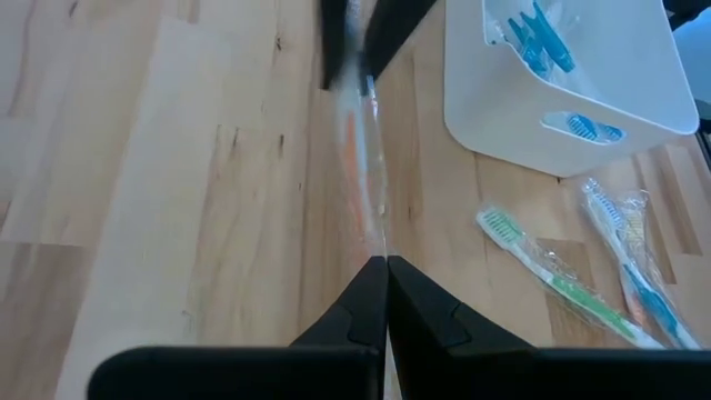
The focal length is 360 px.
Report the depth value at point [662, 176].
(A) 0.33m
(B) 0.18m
A
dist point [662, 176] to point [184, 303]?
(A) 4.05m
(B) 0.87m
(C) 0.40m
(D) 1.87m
C
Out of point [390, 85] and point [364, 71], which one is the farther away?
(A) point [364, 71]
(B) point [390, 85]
B
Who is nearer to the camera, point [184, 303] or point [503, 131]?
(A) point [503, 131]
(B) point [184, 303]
B
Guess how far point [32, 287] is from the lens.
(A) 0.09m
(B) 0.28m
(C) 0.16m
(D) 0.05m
C
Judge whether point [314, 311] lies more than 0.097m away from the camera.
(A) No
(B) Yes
B
